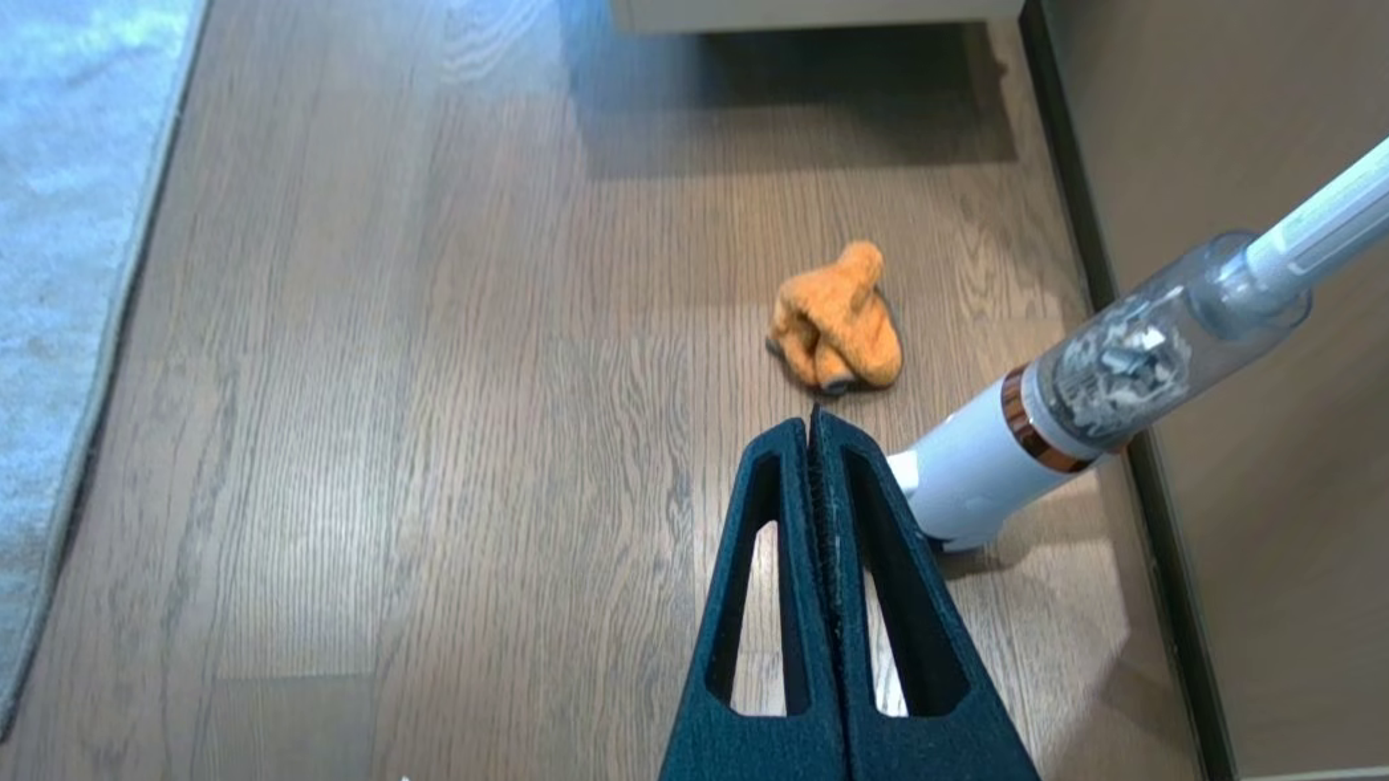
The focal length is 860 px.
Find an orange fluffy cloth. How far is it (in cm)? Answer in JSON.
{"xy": [828, 333], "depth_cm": 72.0}
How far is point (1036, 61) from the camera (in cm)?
90.8
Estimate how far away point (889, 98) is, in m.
0.91
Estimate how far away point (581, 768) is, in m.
0.64
